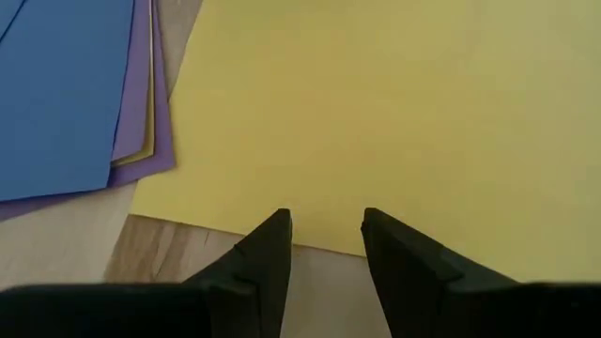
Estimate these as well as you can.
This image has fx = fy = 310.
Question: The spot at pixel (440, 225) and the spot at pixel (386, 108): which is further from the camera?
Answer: the spot at pixel (386, 108)

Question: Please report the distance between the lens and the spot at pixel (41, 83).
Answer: 0.162 meters

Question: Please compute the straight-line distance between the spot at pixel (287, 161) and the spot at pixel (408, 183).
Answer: 0.054 meters

